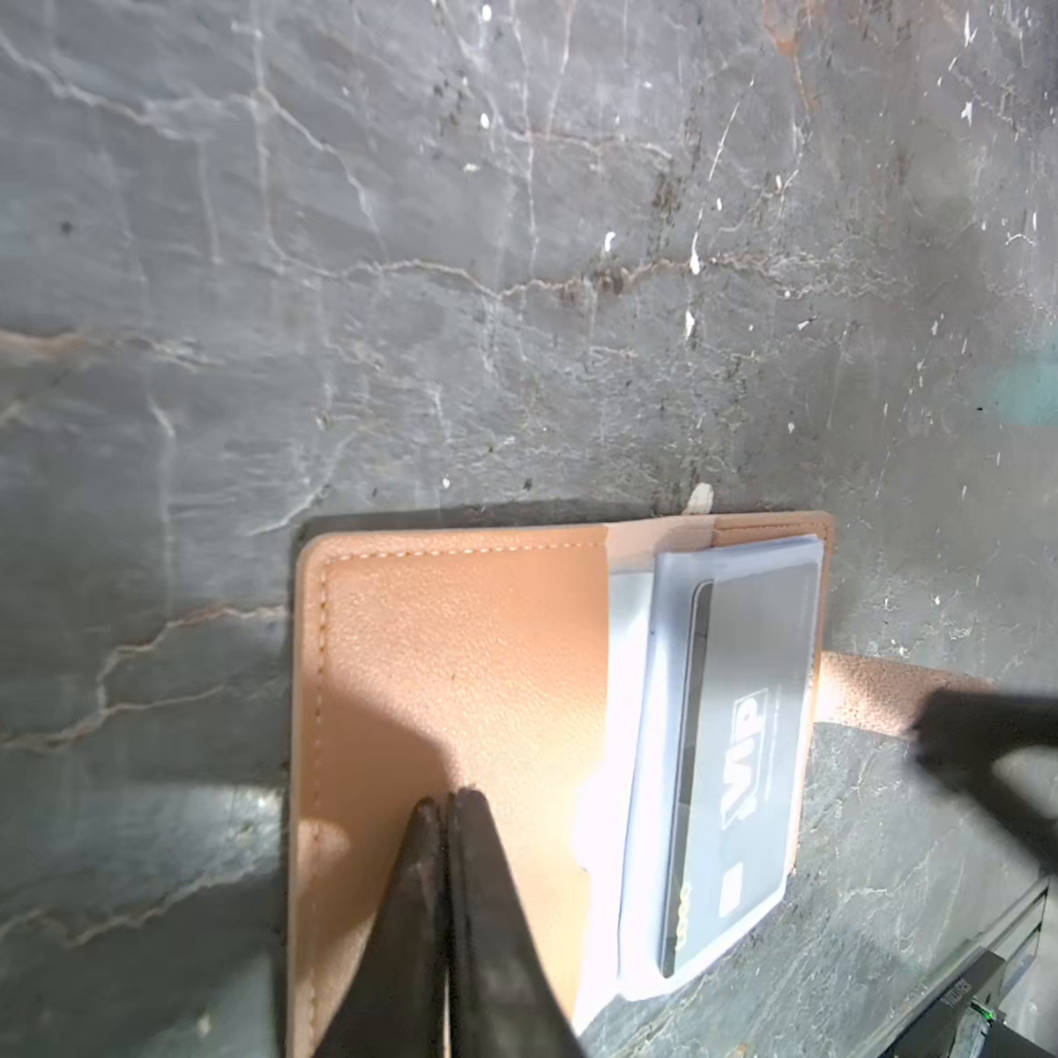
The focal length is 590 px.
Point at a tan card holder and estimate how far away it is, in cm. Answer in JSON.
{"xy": [452, 626], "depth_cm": 9.7}
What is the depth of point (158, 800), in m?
0.077
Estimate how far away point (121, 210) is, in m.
0.068
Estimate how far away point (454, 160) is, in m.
0.093
